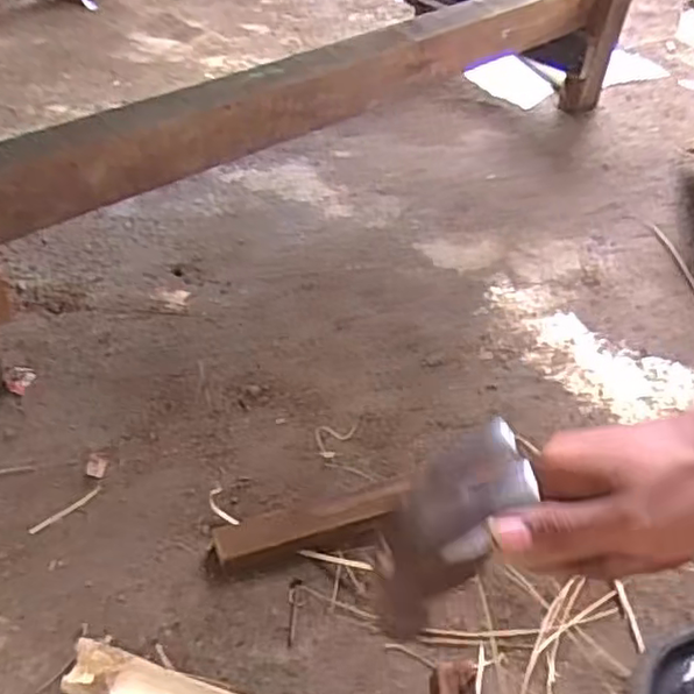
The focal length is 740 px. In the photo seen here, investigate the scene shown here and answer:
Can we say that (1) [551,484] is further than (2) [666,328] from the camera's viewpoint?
No

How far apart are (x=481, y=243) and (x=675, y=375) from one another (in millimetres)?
251

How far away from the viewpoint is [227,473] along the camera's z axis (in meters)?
0.60

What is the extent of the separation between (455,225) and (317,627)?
507 mm

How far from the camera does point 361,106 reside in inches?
29.95

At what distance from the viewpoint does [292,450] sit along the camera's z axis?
0.62m

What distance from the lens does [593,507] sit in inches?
12.78

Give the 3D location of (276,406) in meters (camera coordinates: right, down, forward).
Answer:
(-0.063, 0.054, 0.651)

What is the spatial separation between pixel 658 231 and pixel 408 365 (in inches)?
15.43

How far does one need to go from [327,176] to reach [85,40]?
482 millimetres

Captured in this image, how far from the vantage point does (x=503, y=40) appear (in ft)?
2.87

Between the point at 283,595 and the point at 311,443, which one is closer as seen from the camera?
the point at 283,595

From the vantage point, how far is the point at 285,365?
68.7 centimetres

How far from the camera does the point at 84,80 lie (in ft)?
3.30

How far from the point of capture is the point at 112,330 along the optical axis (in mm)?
694

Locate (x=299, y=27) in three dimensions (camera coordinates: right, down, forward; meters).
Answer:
(-0.074, -0.501, 1.168)

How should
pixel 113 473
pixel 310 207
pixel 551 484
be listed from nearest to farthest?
pixel 551 484
pixel 113 473
pixel 310 207

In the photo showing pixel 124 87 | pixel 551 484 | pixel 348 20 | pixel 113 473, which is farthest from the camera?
pixel 348 20

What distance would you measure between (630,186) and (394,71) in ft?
1.23

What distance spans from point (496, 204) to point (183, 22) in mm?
596

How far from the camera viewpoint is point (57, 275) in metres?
0.74

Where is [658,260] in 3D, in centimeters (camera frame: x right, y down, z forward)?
(35.0, -9.7, 83.8)

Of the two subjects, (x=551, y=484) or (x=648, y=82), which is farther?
(x=648, y=82)
